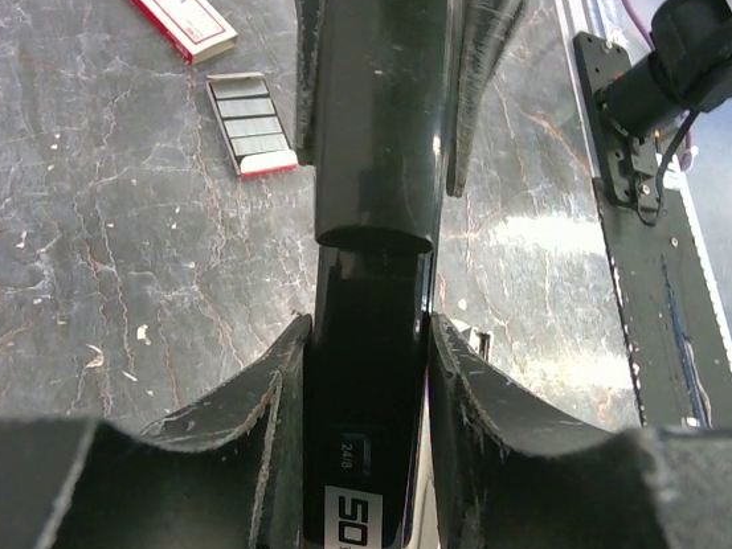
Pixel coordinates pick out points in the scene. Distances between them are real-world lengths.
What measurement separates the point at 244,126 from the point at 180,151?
0.141 feet

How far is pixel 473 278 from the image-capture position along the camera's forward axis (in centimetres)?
37.2

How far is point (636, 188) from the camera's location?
18.12 inches

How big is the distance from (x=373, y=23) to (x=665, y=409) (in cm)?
40.8

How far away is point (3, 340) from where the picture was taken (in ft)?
0.826

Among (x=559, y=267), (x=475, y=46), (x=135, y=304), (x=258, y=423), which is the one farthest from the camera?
(x=559, y=267)

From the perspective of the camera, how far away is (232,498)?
0.062 meters

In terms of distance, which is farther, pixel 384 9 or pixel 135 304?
pixel 135 304

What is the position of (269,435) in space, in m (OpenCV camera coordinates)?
(-0.015, 0.025, 0.082)

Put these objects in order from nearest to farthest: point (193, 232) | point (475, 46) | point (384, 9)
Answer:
point (384, 9) < point (475, 46) < point (193, 232)

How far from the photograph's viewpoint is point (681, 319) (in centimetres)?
43.7

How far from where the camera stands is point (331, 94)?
0.340ft

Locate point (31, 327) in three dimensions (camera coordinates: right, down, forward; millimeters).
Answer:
(-164, 26, 258)

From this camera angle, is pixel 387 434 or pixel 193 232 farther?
pixel 193 232

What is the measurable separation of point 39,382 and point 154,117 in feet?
0.545

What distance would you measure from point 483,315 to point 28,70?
32.1 centimetres

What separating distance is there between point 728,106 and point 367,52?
684mm

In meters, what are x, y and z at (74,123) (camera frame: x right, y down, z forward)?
(-0.168, -0.087, 0.300)

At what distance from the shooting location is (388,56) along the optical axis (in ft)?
0.332

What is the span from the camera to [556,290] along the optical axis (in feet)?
1.308

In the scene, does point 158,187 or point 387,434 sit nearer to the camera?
point 387,434

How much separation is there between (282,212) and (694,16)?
348mm

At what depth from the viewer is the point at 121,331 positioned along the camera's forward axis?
0.273 meters
